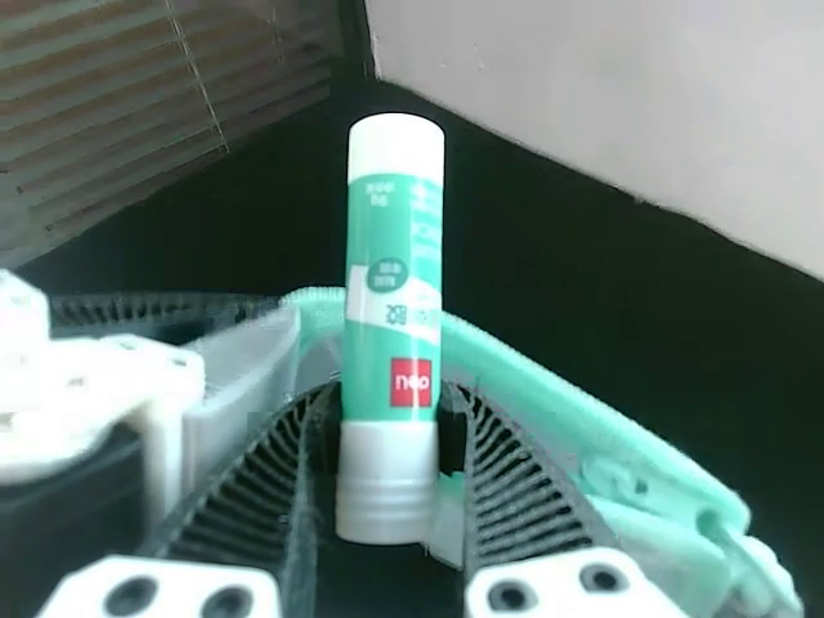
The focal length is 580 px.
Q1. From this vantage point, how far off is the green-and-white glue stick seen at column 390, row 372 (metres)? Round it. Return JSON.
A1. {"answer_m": 0.12}

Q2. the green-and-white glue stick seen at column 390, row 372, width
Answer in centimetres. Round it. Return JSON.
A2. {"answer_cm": 2}

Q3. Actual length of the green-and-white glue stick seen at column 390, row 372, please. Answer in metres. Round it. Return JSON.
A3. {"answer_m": 0.09}

